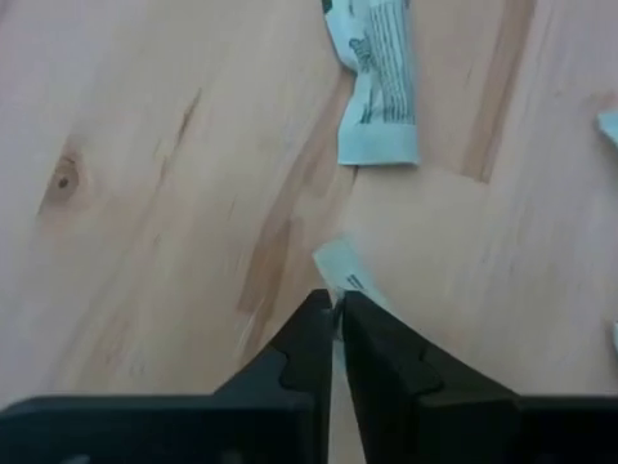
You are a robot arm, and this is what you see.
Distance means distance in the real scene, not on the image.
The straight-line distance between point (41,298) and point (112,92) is 6.5 centimetres.
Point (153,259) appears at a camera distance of 12.3 centimetres.
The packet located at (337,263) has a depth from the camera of 13.0 centimetres.
